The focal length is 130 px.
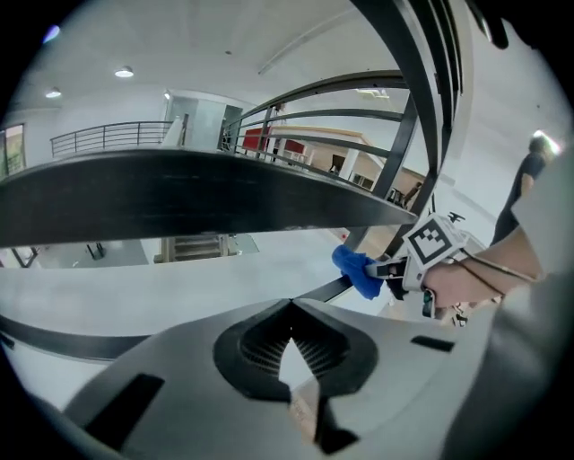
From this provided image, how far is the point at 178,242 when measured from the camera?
285.9cm

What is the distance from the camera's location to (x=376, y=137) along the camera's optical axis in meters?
3.373

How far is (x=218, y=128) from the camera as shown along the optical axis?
204.32 inches

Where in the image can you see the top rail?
(178, 202)

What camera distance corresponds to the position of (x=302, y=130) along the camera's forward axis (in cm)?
108.7

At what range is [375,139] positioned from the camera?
3.406 meters

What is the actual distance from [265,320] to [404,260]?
0.244 meters

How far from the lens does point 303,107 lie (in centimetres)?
479.1

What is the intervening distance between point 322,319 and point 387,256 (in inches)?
18.48

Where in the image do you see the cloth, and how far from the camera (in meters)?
(359, 270), 0.290 meters

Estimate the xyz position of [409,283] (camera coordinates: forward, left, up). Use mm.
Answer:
(176, -202, -90)

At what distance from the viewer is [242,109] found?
524.6 centimetres

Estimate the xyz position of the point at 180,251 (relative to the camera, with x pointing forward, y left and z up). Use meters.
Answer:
(2.828, 2.715, -0.514)

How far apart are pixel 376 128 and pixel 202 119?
719.2cm

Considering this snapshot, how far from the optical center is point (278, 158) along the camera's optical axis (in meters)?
1.064

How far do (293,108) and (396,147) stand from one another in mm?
6598

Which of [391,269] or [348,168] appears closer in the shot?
[391,269]
